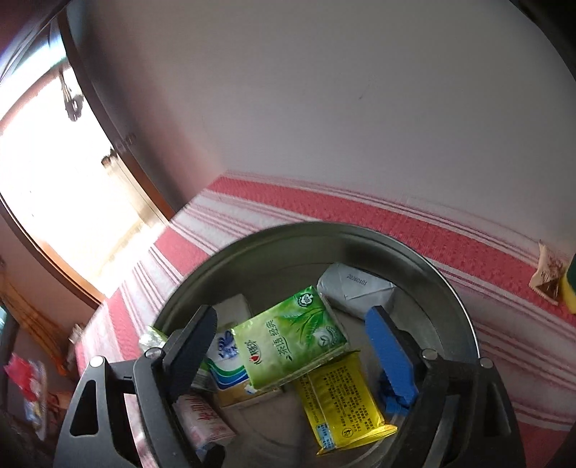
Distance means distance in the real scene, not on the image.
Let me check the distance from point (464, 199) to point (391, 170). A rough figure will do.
about 107 mm

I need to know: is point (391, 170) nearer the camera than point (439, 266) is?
no

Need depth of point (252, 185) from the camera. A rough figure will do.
about 429 mm

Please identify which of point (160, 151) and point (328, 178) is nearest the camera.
point (328, 178)

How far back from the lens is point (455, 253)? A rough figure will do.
about 194 mm

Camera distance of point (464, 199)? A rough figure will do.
about 216 mm

